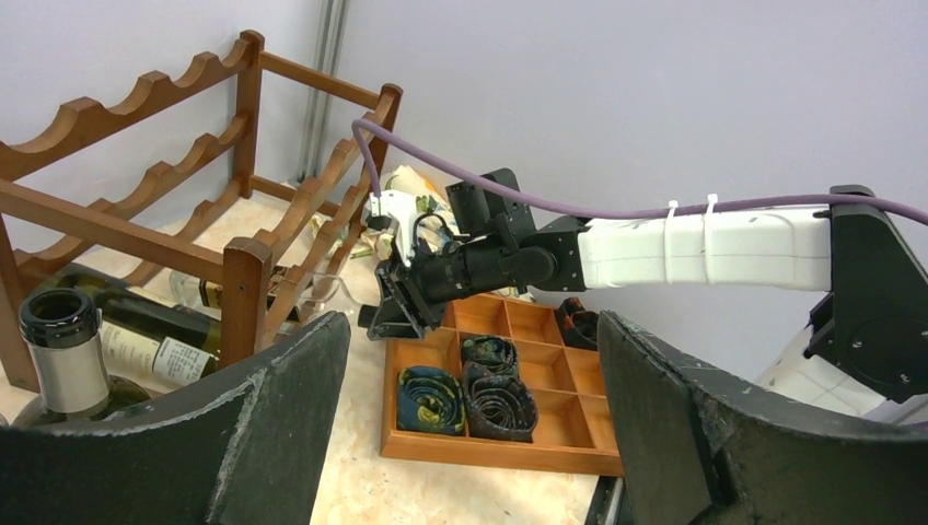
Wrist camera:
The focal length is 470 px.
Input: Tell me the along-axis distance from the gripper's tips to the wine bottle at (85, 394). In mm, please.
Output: To be level with the wine bottle at (85, 394), the gripper must still advance 27 mm.
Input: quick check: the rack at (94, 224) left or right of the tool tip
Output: Relative to the end effector, the rack at (94, 224) falls on the left.
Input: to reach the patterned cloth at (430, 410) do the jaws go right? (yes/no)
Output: no
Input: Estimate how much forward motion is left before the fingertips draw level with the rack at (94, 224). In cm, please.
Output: The approach-axis offset between the TCP and the rack at (94, 224) is 15.3 cm.
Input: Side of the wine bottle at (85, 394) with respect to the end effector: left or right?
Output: With respect to the fingers, the wine bottle at (85, 394) is located on the left.
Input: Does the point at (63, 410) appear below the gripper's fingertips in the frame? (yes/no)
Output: Yes.
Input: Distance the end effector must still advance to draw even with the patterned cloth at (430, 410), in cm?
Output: Looking down the gripper's axis, the fingertips are behind the patterned cloth at (430, 410) by 12.8 cm.
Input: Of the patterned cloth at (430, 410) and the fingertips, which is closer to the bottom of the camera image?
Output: The patterned cloth at (430, 410) is closer to the bottom edge than the fingertips.
